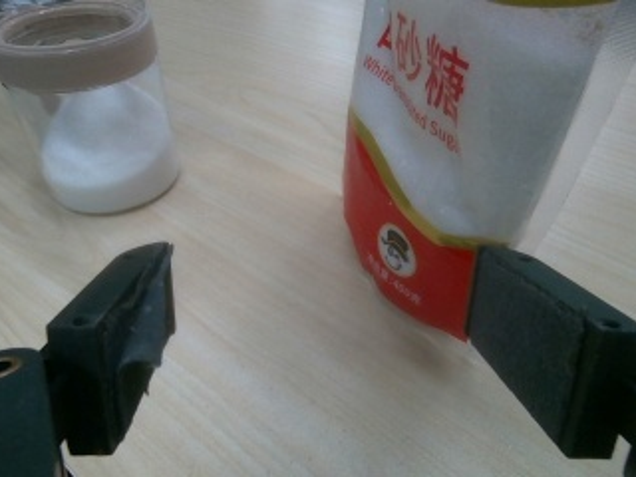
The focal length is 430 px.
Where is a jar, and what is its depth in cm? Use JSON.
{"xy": [70, 48], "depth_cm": 18.6}
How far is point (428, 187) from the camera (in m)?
0.148
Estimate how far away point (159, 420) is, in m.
0.163
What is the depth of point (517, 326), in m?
0.086
